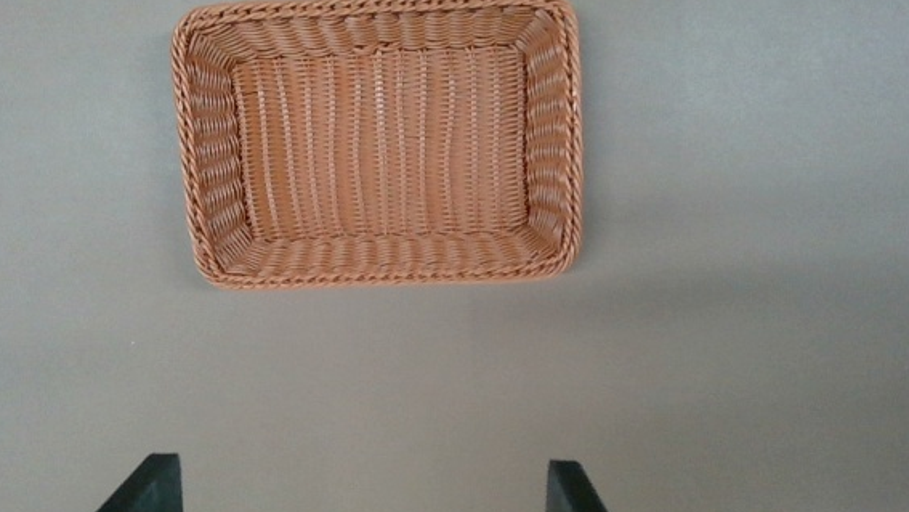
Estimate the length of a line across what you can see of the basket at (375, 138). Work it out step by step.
True size ≈ 34.2 cm
Edge pixels: (182, 149), (579, 131)
Size in the image = √((579 - 182)² + (149 - 131)²) = 397 px
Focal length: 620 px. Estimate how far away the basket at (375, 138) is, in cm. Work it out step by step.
Distance from the camera = focal length × true size / size in the image = 620 × 34.2 / 397 = 53.4 cm
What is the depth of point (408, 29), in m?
0.54
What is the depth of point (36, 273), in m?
0.62
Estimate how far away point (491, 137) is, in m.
0.58
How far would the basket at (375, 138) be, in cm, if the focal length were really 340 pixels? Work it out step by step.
Distance from the camera = focal length × true size / size in the image = 340 × 34.2 / 397 = 29.3 cm
